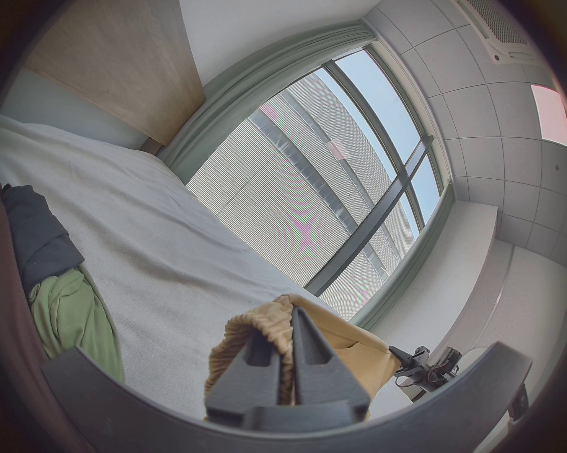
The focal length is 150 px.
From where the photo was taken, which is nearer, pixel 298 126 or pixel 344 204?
pixel 298 126

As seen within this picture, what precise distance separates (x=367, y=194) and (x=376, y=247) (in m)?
0.544

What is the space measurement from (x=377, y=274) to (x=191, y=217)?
180.8cm

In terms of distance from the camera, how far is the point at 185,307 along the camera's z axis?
22.2 cm

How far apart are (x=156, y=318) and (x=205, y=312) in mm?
105

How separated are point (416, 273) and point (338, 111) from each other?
2095 millimetres

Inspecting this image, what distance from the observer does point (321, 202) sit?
4.094 feet

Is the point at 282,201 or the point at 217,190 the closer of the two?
the point at 217,190

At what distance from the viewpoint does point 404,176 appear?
4.543ft

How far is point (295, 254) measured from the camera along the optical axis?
4.214ft

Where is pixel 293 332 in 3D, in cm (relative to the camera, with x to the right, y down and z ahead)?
(0.5, 5.0, 6.3)

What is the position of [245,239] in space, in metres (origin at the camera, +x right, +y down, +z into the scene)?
(-0.278, 0.092, 1.122)

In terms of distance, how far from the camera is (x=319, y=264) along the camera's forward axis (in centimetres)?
138.6

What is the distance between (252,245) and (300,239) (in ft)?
1.319

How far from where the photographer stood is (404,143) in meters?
1.421

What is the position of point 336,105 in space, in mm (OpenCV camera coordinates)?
(478, -1090, 1104)

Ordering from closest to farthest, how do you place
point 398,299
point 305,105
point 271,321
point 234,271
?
1. point 271,321
2. point 234,271
3. point 305,105
4. point 398,299

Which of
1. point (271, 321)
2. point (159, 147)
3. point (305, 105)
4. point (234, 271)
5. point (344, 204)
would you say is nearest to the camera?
point (271, 321)

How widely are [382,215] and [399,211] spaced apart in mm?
374

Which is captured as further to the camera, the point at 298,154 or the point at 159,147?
the point at 298,154

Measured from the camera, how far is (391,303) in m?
1.462

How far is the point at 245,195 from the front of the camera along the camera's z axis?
1056 millimetres

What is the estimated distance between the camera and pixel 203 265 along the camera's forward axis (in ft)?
1.240
